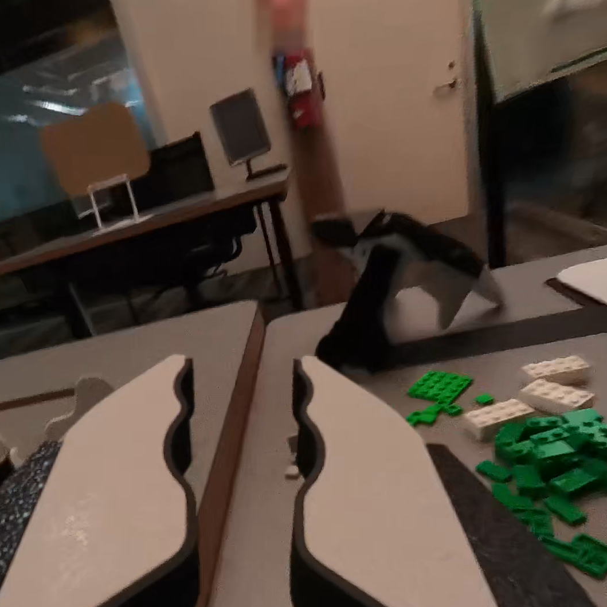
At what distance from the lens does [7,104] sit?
367.0cm

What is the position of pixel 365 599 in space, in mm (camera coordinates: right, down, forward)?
(9, 42, 60)

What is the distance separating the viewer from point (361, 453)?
9.0 cm

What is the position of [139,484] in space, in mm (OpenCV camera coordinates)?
(-30, 33, 75)

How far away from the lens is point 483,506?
0.260 feet

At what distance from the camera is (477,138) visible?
370.2 cm

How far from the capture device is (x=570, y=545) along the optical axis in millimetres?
188

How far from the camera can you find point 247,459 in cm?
29.1

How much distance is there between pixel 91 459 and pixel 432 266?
0.353 m

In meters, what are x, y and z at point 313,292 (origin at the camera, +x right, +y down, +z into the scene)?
(0.041, -0.023, 2.944)

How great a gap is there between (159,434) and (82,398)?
199 mm

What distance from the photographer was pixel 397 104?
12.074 feet

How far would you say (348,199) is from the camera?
12.634 ft

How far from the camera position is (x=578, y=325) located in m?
0.381
